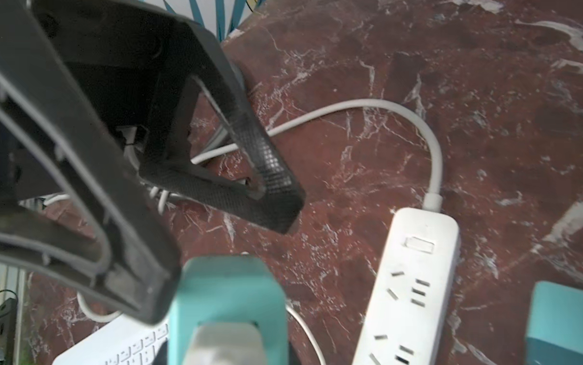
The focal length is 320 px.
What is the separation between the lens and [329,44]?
42.0 cm

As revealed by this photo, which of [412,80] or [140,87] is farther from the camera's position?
[412,80]

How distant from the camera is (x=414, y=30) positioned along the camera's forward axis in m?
0.378

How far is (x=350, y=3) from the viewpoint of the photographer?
440 mm

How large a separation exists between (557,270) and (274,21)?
0.417 m

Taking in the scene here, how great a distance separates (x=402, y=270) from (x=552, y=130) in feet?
0.495

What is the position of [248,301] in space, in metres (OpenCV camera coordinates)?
(-0.010, 0.024, 0.069)

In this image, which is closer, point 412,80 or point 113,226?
point 113,226

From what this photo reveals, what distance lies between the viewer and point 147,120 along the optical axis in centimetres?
13.3

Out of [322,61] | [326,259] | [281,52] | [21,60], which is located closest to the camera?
[21,60]

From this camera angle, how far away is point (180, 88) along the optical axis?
12.0 cm

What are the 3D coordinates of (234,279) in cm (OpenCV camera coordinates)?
(-1.3, 2.0, 7.1)

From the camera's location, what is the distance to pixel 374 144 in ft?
1.088

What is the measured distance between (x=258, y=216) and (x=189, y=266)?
3.8 cm

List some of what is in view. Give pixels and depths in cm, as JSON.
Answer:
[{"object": "teal charger", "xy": [229, 302], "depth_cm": 6.8}, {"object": "white plug", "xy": [224, 355], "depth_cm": 6.2}]

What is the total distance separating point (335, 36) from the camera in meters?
0.423

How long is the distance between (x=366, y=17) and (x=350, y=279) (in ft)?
0.970

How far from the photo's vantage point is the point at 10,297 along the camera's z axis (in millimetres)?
425
